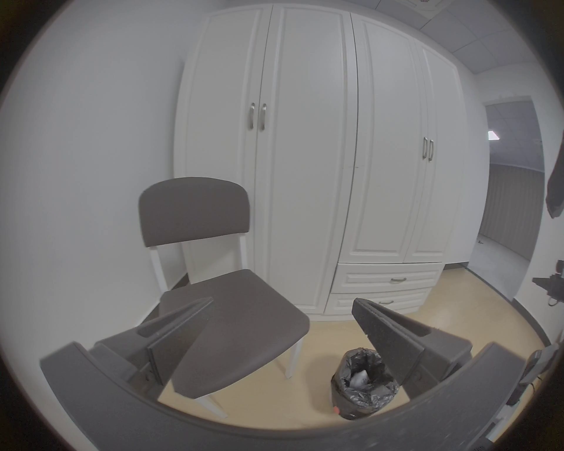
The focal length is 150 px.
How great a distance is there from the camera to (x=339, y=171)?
0.569 metres

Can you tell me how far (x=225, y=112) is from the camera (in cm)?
51.1

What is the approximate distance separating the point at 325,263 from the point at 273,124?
2.116ft

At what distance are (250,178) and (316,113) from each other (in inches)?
14.61

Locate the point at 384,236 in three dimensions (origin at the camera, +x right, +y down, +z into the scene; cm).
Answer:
(49.6, 4.9, 64.5)

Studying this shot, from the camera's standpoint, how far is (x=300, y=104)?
0.494 meters

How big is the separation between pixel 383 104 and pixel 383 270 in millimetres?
795

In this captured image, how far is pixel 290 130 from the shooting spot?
0.529 meters

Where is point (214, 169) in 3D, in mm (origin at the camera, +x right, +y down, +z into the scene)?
(-283, -238, 588)

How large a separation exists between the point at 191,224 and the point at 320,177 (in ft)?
1.646

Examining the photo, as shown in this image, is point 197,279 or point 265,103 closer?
point 265,103

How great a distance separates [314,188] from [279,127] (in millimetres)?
280

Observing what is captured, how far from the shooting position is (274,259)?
2.310ft

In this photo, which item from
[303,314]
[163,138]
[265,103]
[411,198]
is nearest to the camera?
[303,314]

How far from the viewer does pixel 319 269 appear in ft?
2.330

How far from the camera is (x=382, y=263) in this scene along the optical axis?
68.4cm

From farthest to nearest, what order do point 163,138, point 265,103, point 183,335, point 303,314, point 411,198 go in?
point 163,138 → point 411,198 → point 265,103 → point 303,314 → point 183,335

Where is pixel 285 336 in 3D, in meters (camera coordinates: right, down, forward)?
(0.010, 0.282, 0.337)

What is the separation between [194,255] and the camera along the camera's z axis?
0.717 m

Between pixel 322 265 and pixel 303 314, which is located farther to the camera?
pixel 322 265

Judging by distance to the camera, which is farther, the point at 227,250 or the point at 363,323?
the point at 227,250

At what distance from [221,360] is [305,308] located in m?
0.630

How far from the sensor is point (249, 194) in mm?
614
